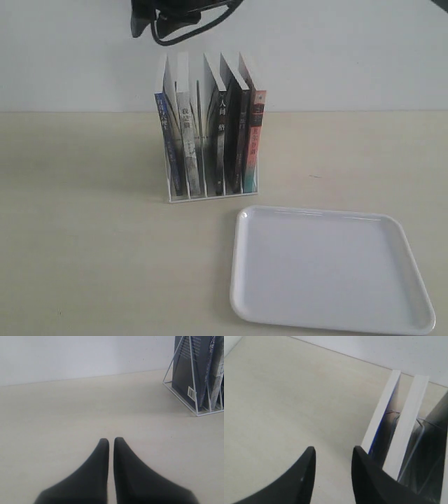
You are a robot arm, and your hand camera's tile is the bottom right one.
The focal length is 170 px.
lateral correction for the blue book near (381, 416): Right by 6.1 centimeters.
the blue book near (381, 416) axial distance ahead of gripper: 10.3 centimeters.
